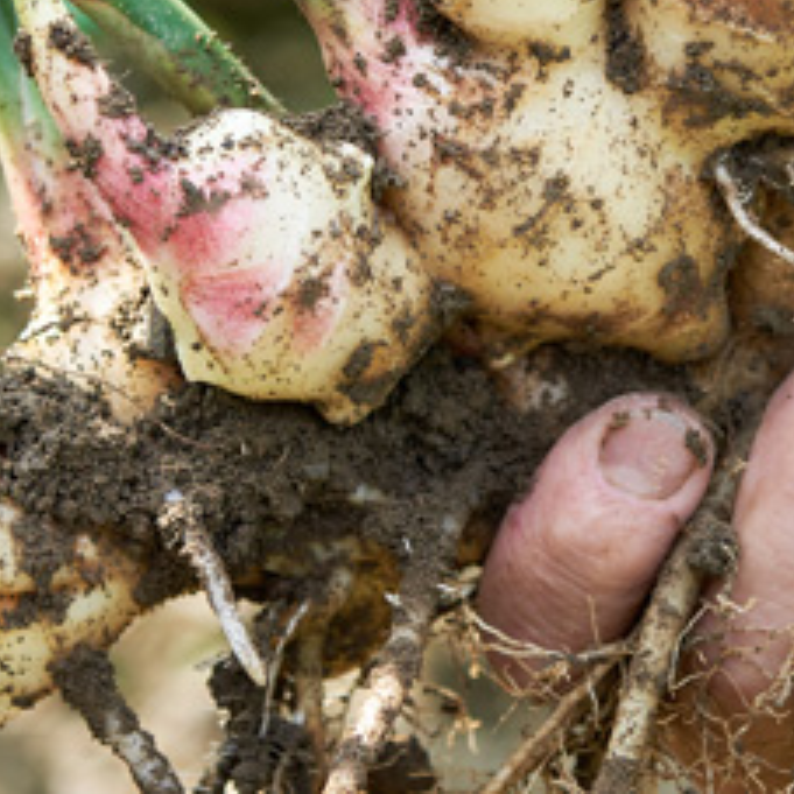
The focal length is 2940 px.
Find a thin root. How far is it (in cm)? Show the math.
Position in the image: (211, 578)
Opposite edges: (169, 491), (267, 687)
Span in the image = √((267 - 169)² + (687 - 491)²) = 219 px
Real span ≈ 2.6 cm
Depth = focal length · real span / span in the image = 2940 · 2.6 / 219 = 34.9 cm
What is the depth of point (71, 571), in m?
0.36
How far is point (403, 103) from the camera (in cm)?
35.6
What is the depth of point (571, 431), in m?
0.38
